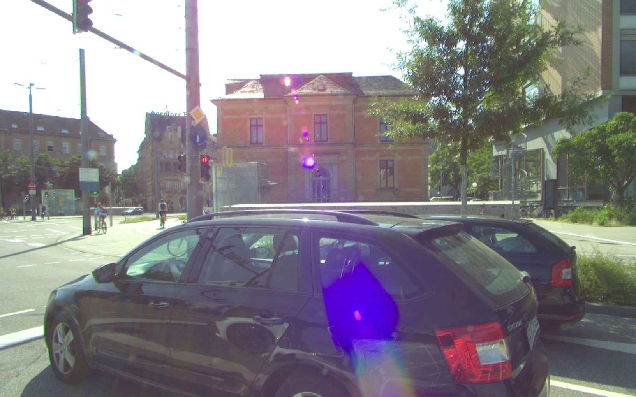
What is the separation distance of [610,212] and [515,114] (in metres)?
20.2

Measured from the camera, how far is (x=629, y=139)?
19444mm

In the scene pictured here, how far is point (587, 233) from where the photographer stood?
16760 millimetres

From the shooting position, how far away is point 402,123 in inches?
317

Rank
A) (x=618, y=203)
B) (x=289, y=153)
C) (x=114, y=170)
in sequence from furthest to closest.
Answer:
1. (x=114, y=170)
2. (x=289, y=153)
3. (x=618, y=203)

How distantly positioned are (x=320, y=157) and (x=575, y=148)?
1992 cm

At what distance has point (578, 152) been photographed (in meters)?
22.5

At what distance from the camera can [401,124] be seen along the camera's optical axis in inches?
336

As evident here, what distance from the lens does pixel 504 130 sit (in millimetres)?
6697

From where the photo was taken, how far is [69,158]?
80996 millimetres

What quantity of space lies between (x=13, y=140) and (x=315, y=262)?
304 ft

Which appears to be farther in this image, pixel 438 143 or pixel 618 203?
pixel 618 203

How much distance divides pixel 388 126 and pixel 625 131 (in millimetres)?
19427

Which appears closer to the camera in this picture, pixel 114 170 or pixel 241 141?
pixel 241 141

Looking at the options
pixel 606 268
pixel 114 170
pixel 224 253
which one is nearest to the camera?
pixel 224 253

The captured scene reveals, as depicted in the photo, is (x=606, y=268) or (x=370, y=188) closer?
(x=606, y=268)

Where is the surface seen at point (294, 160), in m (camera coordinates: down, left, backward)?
(-3.35, 2.14, -35.66)

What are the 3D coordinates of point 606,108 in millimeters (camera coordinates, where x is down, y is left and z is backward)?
(-1376, -4602, -6036)

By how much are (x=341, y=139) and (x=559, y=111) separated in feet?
96.8

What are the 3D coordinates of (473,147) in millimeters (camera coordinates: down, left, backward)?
(-1014, -3210, -7849)

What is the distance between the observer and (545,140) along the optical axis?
30461mm

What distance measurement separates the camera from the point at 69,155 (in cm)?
8100

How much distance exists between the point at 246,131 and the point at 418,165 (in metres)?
16.5
